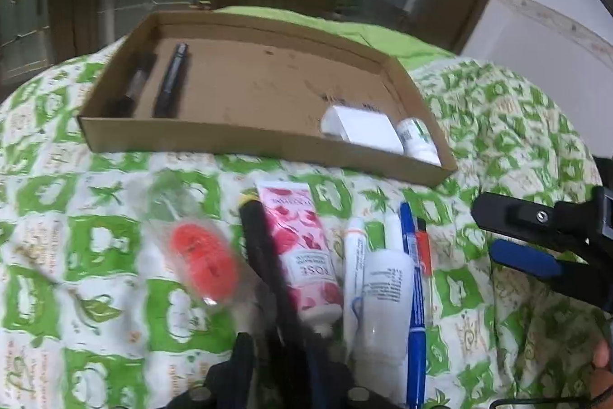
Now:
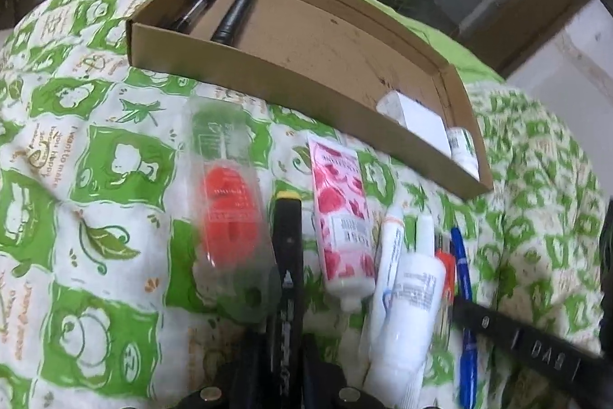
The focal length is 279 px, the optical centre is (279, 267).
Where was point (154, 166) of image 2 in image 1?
[124, 240]
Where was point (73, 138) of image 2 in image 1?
[57, 230]
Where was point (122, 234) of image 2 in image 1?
[109, 300]
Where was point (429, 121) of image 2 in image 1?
[375, 125]
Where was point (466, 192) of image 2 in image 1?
[432, 179]
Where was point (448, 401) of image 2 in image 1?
[450, 389]
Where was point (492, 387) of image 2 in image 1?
[501, 363]
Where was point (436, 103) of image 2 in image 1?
[386, 99]
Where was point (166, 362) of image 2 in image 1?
[155, 395]
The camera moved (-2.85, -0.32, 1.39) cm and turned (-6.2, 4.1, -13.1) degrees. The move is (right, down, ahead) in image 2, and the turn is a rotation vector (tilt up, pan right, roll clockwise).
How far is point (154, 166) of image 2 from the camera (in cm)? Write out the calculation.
Same point in image 1: (124, 240)
Lens distortion: too large to triangulate
Depth: about 10.6 cm
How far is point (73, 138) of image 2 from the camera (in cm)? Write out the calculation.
Same point in image 1: (57, 230)
Lens distortion: too large to triangulate
Depth: about 8.9 cm
